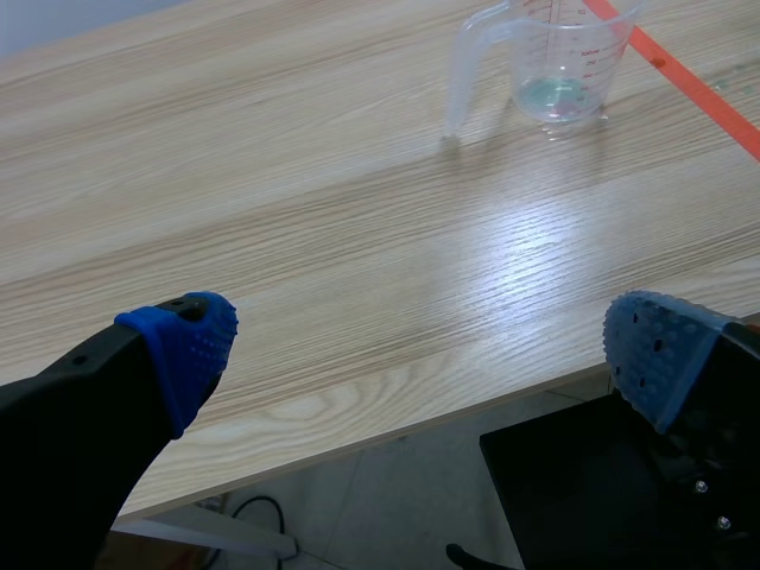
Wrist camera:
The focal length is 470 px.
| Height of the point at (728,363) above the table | 18 cm |
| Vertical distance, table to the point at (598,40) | 8 cm |
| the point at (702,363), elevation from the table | 18 cm |
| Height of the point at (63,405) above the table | 20 cm |
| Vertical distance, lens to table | 26 cm |
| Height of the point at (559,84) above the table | 4 cm |
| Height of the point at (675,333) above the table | 18 cm |
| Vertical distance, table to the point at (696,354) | 18 cm |
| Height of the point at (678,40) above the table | 0 cm |
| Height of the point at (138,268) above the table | 0 cm |
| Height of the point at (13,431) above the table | 21 cm |
